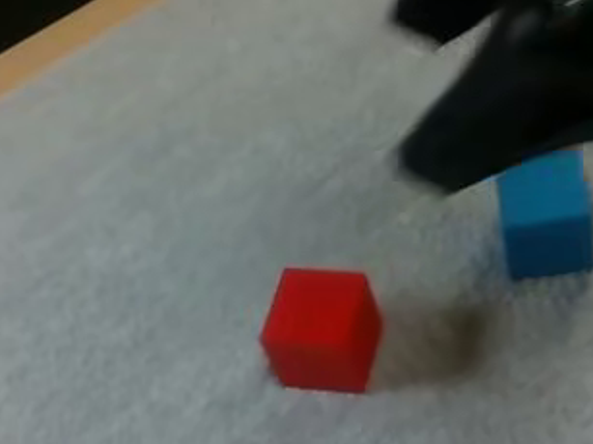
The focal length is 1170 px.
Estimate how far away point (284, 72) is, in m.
0.66
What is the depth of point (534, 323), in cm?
52.9
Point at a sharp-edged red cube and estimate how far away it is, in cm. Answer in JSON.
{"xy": [323, 327], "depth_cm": 49.8}
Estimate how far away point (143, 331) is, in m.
0.57
